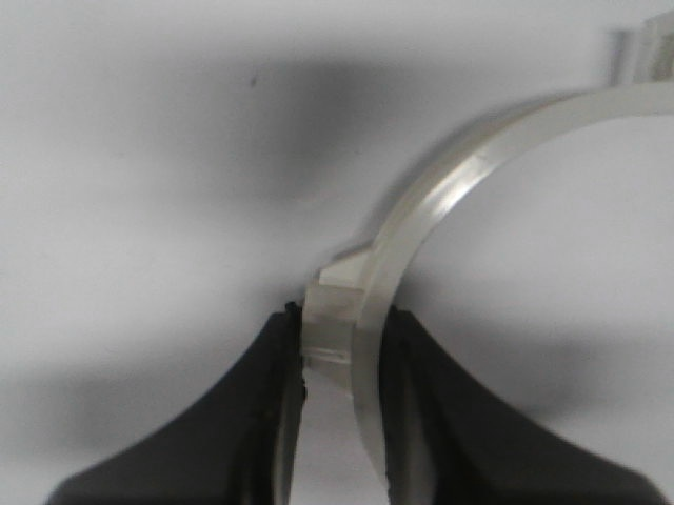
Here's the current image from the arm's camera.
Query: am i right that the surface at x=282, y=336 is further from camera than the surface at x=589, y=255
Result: no
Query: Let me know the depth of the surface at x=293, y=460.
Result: approximately 109 mm
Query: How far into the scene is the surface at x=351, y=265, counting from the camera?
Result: approximately 117 mm
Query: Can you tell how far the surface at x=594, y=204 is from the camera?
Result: approximately 134 mm
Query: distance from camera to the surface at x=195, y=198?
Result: approximately 119 mm
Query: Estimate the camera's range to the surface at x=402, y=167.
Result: approximately 125 mm
